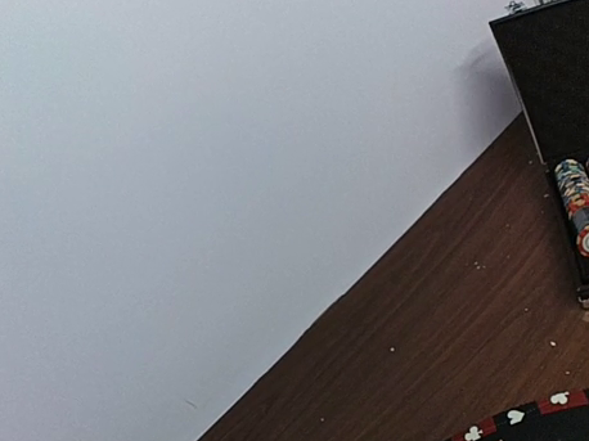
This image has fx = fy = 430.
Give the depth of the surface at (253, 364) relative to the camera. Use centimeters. 55.3 cm
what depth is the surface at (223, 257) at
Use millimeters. 511 mm
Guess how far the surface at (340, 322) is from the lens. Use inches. 21.3 in
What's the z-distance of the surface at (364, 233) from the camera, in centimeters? 58.5 cm
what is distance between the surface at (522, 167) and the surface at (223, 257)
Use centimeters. 43.1 cm
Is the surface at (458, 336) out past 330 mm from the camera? yes
